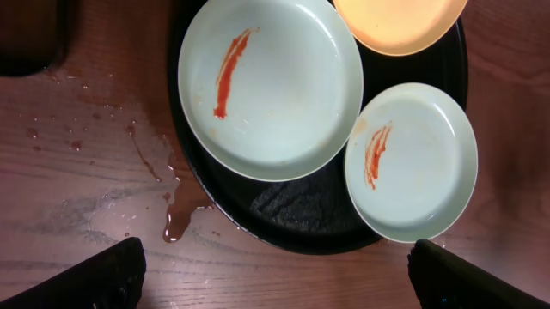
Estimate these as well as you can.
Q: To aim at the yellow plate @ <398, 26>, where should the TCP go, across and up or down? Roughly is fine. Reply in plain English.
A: Approximately 14 cm to the right and 7 cm up.
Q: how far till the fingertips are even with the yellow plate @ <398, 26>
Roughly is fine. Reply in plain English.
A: Looks like 27 cm.
